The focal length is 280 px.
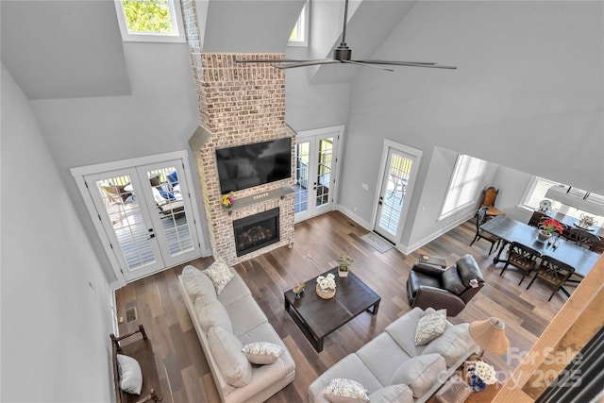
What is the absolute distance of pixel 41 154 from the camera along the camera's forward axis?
343cm

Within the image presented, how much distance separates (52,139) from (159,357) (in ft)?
11.0

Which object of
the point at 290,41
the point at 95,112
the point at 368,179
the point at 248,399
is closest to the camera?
the point at 248,399

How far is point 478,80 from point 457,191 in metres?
3.05

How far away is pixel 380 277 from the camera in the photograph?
5531 millimetres

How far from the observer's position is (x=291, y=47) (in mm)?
5043

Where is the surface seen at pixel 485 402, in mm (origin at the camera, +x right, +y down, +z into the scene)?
(2037, 2230, 3154)

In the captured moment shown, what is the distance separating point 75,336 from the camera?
8.58 feet

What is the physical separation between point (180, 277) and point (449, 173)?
5.33 meters

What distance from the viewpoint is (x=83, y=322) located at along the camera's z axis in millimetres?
2982

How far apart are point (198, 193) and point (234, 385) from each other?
3.31 m

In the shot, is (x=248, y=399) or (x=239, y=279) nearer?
(x=248, y=399)

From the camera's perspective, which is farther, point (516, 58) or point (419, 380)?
point (516, 58)

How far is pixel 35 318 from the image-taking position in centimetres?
201

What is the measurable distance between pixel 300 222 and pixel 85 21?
535cm

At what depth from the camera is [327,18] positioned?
4715 millimetres

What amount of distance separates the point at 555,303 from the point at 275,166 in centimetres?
557

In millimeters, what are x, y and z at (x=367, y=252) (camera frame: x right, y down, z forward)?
(1423, 1106, 6168)

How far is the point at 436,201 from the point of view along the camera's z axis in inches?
237

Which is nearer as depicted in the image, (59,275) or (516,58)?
(59,275)

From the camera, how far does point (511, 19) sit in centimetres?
364

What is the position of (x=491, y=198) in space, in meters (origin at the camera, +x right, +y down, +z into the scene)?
(4.89, -0.07, 7.35)

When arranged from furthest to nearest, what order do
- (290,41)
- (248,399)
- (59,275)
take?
(290,41) > (248,399) > (59,275)
